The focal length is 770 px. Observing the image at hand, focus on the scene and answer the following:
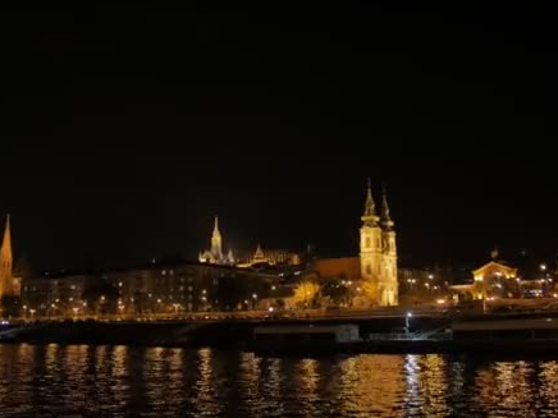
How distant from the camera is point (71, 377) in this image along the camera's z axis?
2169 inches

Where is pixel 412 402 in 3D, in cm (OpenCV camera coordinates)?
(646, 933, 3716)

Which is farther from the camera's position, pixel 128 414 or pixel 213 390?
pixel 213 390

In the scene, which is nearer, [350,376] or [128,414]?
[128,414]

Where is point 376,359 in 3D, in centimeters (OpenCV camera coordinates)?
(820, 1264, 6452)

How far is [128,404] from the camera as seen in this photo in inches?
1543

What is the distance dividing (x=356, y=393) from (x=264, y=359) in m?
31.3

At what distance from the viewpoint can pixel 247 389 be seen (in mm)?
45100

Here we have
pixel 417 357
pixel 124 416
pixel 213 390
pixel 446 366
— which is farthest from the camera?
pixel 417 357

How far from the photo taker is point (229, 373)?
184ft

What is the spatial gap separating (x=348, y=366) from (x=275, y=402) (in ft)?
68.1

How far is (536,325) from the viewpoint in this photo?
67.6 meters

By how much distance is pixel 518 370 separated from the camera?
5172cm

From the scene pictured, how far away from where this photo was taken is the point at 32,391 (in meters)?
46.0

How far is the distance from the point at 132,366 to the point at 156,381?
15.6 meters

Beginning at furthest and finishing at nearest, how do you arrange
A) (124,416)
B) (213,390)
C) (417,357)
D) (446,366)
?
(417,357) > (446,366) > (213,390) > (124,416)

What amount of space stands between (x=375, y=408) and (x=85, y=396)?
55.4 ft

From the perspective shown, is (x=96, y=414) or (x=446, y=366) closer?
(x=96, y=414)

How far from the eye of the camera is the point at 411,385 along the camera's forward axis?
43.9 meters

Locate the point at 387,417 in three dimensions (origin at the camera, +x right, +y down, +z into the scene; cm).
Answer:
(462, 891, 3290)

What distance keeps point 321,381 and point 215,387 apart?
263 inches

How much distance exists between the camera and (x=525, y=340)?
66.4 meters

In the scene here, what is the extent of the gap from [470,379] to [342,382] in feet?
25.5
